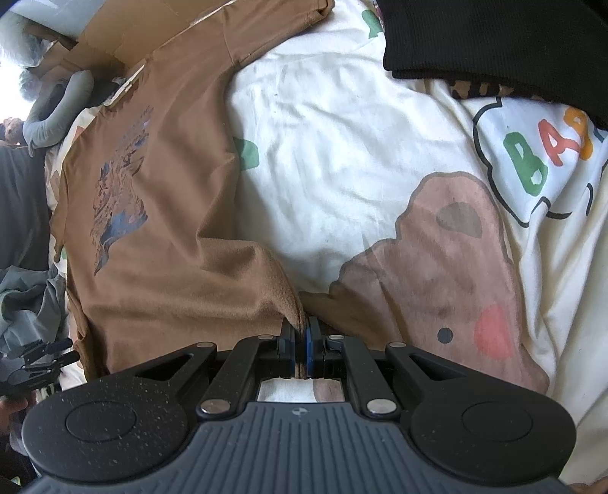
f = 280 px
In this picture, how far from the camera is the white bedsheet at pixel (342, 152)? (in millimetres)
202
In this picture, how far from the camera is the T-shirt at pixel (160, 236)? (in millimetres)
284
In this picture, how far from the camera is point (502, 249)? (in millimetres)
132
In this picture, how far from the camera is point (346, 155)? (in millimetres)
200
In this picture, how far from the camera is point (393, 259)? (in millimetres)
179
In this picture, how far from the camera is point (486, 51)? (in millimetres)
121
